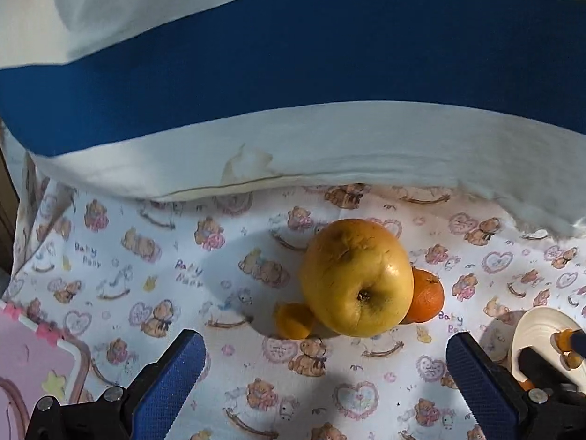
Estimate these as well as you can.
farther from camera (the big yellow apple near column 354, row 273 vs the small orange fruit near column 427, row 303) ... the small orange fruit
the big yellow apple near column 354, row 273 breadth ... 79mm
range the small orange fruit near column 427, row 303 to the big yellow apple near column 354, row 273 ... 91mm
